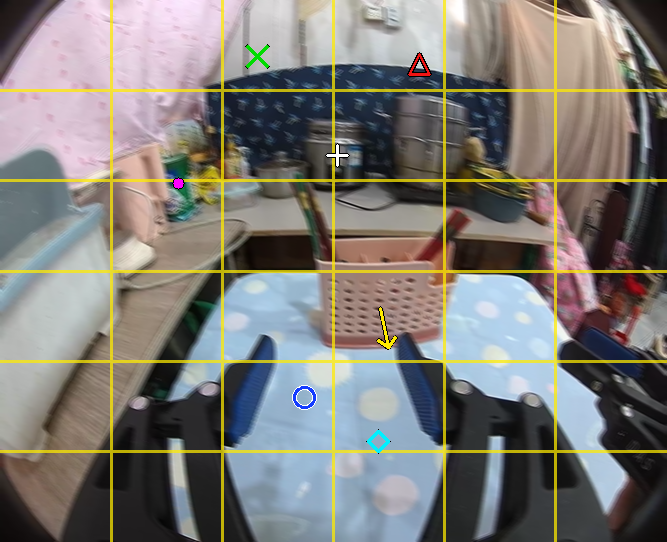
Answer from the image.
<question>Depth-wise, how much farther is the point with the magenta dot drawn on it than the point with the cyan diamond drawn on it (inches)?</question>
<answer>15.9 inches</answer>
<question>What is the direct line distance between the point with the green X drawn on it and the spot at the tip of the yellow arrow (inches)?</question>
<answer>52.9 inches</answer>
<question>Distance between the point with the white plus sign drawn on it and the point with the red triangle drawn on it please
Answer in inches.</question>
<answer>28.8 inches</answer>
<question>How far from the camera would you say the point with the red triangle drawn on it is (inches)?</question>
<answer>35.4 inches</answer>
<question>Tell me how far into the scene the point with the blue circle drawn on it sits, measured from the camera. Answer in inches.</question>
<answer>11.6 inches</answer>
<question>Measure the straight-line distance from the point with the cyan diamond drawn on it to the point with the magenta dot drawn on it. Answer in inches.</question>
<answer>31.8 inches</answer>
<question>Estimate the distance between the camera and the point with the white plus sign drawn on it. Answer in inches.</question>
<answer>32.2 inches</answer>
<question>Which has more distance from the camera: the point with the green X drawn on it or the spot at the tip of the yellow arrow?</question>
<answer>the point with the green X drawn on it</answer>
